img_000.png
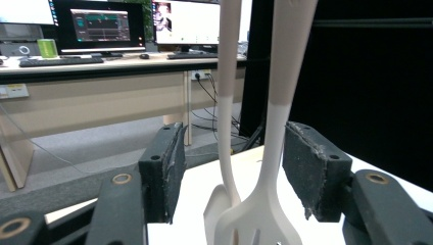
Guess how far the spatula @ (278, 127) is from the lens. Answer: 5.8 inches
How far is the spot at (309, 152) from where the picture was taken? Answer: 3.2 inches
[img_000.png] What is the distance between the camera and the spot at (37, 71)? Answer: 34.0 inches
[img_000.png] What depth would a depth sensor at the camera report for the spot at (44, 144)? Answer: 76.4 inches
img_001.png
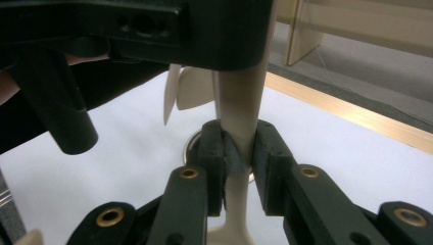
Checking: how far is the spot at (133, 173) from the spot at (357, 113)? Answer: 18.1 inches
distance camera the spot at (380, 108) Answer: 57.6 inches
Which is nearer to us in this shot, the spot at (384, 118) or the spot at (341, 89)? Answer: The spot at (384, 118)
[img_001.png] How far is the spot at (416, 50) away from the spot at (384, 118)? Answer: 48.9 inches
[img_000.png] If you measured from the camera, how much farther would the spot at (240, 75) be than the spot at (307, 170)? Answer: 72.9 inches
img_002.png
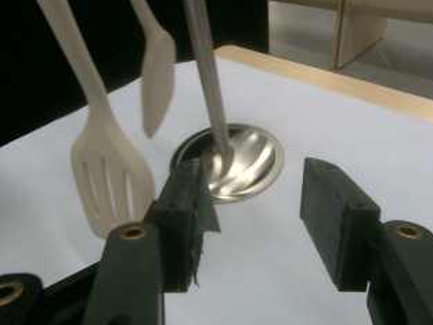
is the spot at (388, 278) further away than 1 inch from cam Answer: Yes
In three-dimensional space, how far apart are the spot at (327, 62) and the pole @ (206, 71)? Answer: 69.2 inches
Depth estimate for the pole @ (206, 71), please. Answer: 11.9 inches
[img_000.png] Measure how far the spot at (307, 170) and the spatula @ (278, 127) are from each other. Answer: 2.6 inches
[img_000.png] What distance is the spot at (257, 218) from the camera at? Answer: 7.3 inches
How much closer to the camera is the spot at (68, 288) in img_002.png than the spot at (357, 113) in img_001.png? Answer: 16.0 inches
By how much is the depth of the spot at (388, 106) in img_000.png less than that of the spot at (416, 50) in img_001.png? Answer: 7.6 inches
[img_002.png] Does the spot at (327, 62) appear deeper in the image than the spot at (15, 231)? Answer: Yes
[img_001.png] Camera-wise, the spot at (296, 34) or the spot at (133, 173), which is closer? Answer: The spot at (133, 173)
